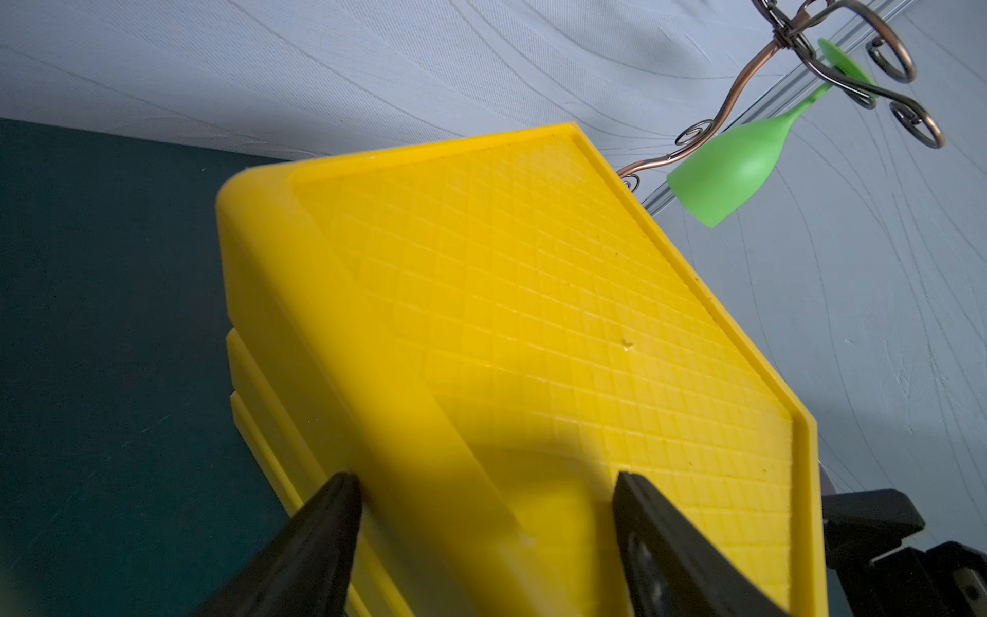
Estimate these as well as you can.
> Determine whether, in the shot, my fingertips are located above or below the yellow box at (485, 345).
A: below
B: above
A: below
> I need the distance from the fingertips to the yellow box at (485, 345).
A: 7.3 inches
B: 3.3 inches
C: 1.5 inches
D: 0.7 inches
C: 1.5 inches
